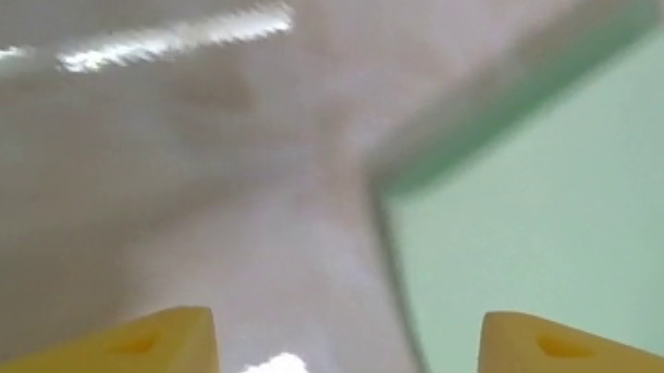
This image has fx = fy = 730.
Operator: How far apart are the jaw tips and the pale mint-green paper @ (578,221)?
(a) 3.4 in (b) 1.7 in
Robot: (a) 3.4 in
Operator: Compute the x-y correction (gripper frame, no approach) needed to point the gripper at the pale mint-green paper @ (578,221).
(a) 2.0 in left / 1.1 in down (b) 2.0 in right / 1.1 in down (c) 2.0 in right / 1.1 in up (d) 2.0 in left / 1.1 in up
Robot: (b) 2.0 in right / 1.1 in down
